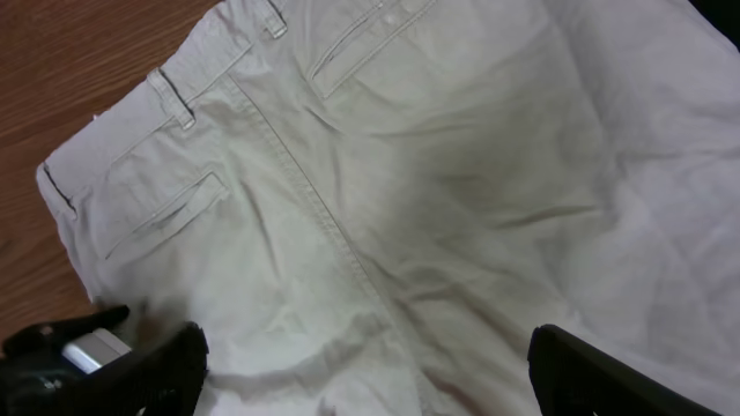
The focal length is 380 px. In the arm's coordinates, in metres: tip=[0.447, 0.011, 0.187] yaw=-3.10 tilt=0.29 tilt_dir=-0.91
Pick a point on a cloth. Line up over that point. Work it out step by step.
Cloth: pixel (397, 179)
Where the gripper would land: (412, 205)
Gap right in the image ≈ -0.012 m
Gap up in the image ≈ 0.019 m
Image right, in the arm's axes = (cos(yaw), sin(yaw)) = (cos(-3.10), sin(-3.10)) = (-0.999, -0.042)
Image up, in the arm's axes = (-sin(yaw), cos(yaw)) = (0.042, -0.999)
Move = gap right × image right + gap up × image up = -0.012 × (-0.999, -0.042) + 0.019 × (0.042, -0.999) = (0.013, -0.018) m
New position = tip + move = (0.447, 0.011) + (0.013, -0.018) = (0.460, -0.007) m
Distance to move = √(0.013² + (-0.018)²) = 0.022 m
Lined up before the move (within 0.02 m)? 0.022 ≥ 0.02, so no
